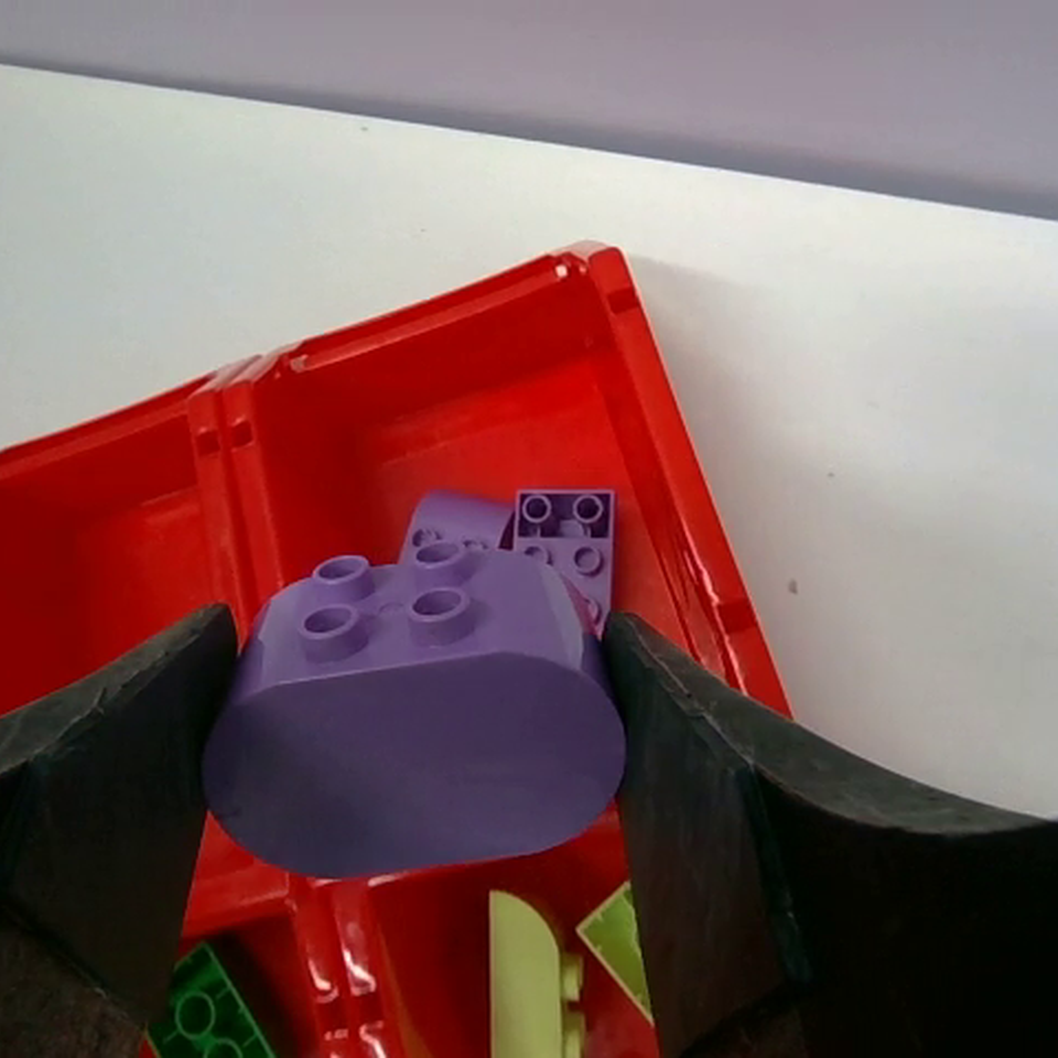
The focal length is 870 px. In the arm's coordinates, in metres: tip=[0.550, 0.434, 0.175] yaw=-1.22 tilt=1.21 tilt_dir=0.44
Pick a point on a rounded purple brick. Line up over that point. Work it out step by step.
Rounded purple brick: pixel (413, 715)
Where the gripper would land: (416, 631)
Error right in the image ≈ 0.008 m
Error up in the image ≈ -0.018 m
Image right, in the arm's axes = (cos(yaw), sin(yaw)) = (cos(-1.22), sin(-1.22)) = (0.344, -0.939)
Image up, in the arm's axes = (-sin(yaw), cos(yaw)) = (0.939, 0.344)
Move = error right * image right + error up * image up = 0.008 * (0.344, -0.939) + (-0.018) * (0.939, 0.344) = (-0.014, -0.014) m
New position = tip + move = (0.550, 0.434) + (-0.014, -0.014) = (0.536, 0.420) m
Distance to move = sqrt((-0.014)^2 + (-0.014)^2) = 0.01980 m
Lined up to begin with (within 0.02 m)? 0.01980 < 0.02, so yes
